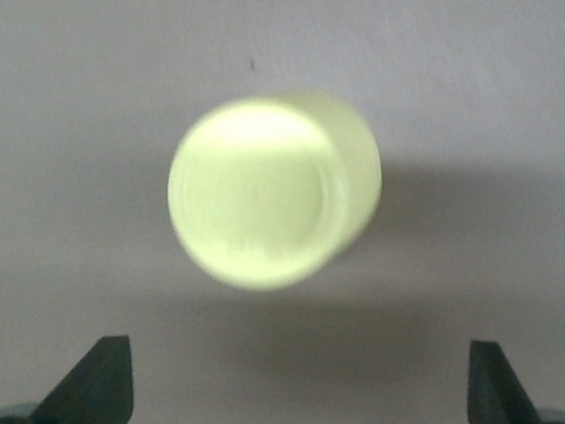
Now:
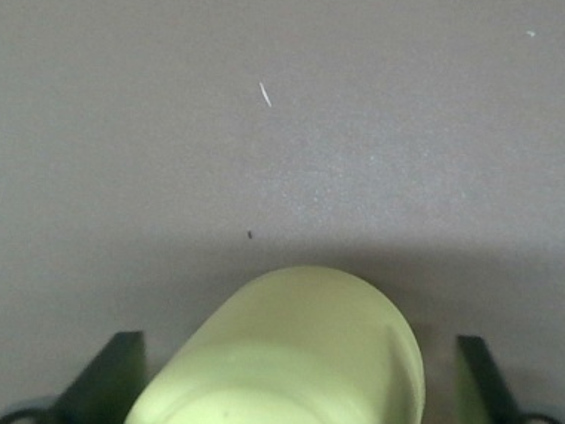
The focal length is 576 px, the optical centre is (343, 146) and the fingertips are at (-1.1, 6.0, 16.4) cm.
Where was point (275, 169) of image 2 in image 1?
[271, 14]
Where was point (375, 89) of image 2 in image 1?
out of view
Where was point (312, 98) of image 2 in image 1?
out of view
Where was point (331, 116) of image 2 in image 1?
out of view
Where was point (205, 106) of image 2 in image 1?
out of view
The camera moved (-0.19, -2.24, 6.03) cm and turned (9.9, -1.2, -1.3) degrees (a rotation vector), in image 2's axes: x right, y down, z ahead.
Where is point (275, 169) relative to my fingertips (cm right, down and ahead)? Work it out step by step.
Match in image 1: (271, 14)
Lens distortion: small
With the camera's turn undone = (271, 14) rotated by (-9.9, 1.2, 1.3) degrees = (287, 115)
Disparity in y = 115 - 169 = -54 px
Pixels from centre = 115 - 146 = -31 px
Depth = (focal length · move down - pixels from centre · move ahead) / disparity = (576 · (-2.24) - (-31) · 6.03) / (-54) = (-1290.24 - (-186.93)) / (-54) = -1103.31 / (-54) = 20.4 cm
Right of the camera = (x - centre x) · depth / focal length = (275 - 343) · 20.4 / 576 = -2.4 cm
Down from the camera = (y - centre y) · depth / focal length = (169 - 146) · 20.4 / 576 = 0.8 cm
Offset = (right, down, depth) - fingertips = (-2.4, 0.8, 20.4) - (-1.1, 6.0, 16.4) = (-1.3, -5.2, 4.0) cm
If I closed now, would that point be between the fingertips? no
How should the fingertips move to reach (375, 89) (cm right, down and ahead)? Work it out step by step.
Match in image 1: out of view, so can't triangulate
Estimated depth ≈ 20.2 cm
Right of the camera = (x - centre x) · depth / focal length = (375 - 343) · 20.2 / 576 = 1.1 cm
Down from the camera = (y - centre y) · depth / focal length = (89 - 146) · 20.2 / 576 = -2.0 cm
Offset = (right, down, depth) - fingertips = (1.1, -2.0, 20.2) - (-1.1, 6.0, 16.4) = (2.2, -8.0, 3.8) cm
If I closed now, would that point be between the fingertips? no
